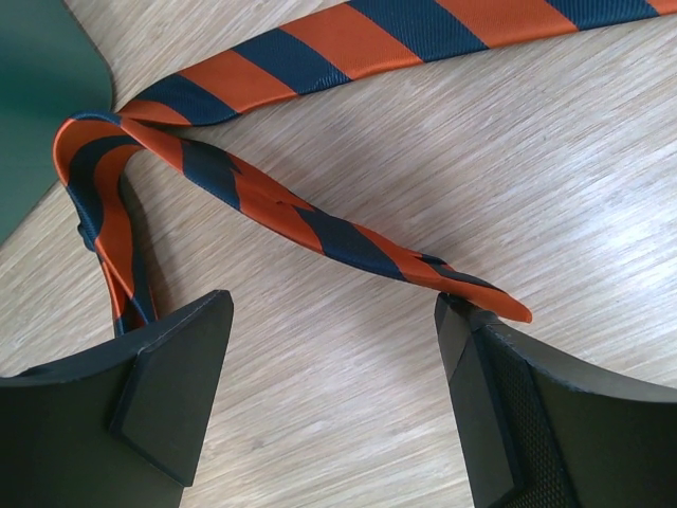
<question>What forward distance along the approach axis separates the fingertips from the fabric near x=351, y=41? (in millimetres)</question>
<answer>99</answer>
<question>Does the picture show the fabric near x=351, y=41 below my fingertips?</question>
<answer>no</answer>
